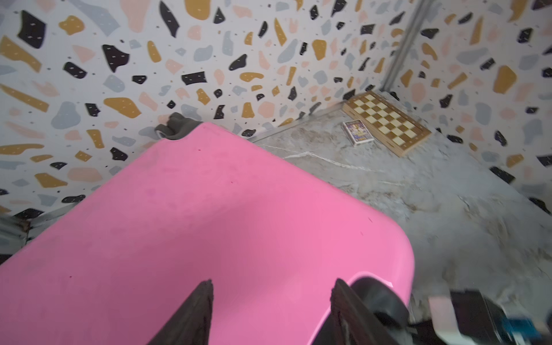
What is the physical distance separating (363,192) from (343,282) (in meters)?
0.459

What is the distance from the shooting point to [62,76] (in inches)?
13.12

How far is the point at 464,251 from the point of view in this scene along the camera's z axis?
0.420 metres

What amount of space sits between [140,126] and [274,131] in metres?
0.358

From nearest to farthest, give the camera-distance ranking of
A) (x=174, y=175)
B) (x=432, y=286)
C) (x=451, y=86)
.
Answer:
(x=174, y=175)
(x=432, y=286)
(x=451, y=86)

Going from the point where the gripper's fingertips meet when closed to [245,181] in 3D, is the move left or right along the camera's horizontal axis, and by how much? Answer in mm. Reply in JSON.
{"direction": "left", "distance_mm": 39}

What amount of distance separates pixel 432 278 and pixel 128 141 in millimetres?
728

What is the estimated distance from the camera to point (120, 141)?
0.452m

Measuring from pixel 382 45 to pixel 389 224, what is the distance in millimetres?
657

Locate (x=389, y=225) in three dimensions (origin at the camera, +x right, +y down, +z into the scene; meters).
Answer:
(0.133, 0.051, 0.220)

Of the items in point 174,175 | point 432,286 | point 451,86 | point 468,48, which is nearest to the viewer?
point 174,175

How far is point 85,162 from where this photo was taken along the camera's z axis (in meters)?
0.448

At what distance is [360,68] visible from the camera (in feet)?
2.155

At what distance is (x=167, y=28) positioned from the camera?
355mm

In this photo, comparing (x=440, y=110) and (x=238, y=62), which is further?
(x=440, y=110)

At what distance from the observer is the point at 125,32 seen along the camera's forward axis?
332 millimetres

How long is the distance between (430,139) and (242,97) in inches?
22.80

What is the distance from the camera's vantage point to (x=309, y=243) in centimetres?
21.4

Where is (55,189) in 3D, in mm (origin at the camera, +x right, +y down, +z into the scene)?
(-519, 25, 460)

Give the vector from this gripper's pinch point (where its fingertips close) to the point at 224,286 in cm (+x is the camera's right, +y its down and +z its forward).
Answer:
(-5.2, 5.8, 11.0)

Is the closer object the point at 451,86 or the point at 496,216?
the point at 496,216

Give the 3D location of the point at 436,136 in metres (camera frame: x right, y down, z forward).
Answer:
(0.510, -0.121, 0.602)

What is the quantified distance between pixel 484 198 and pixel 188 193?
68.8 cm

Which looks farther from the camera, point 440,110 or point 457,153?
point 440,110

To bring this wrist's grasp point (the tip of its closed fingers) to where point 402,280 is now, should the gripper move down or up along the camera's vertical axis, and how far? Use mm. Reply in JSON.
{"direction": "down", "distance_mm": 49}

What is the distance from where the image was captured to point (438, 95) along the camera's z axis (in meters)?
0.612

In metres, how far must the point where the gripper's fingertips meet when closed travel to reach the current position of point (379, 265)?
0.156
